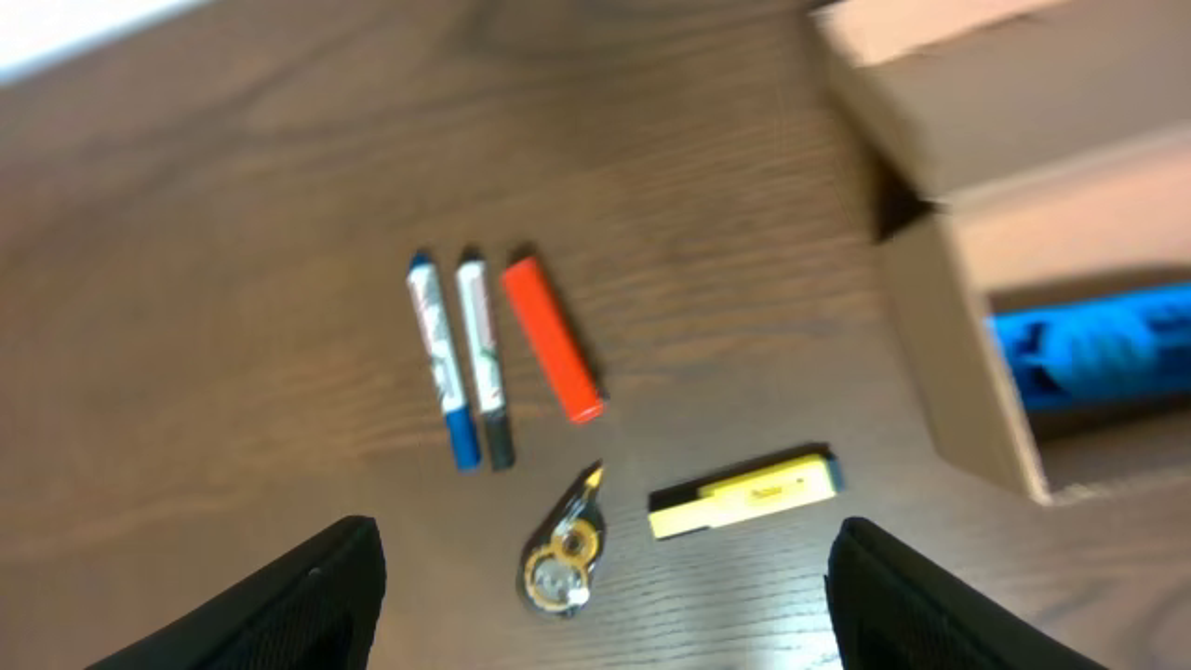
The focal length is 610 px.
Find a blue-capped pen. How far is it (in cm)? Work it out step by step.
Pixel: (423, 276)
Endpoints: (415, 254), (473, 467)
Size in the image = √((473 − 415)² + (467 − 254)²) = 221 px
True size ≈ 14.2 cm
Depth = focal length × true size / size in the image = 610 × 14.2 / 221 = 39.2 cm
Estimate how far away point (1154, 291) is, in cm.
32.7
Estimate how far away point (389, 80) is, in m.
0.409
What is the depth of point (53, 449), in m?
0.442
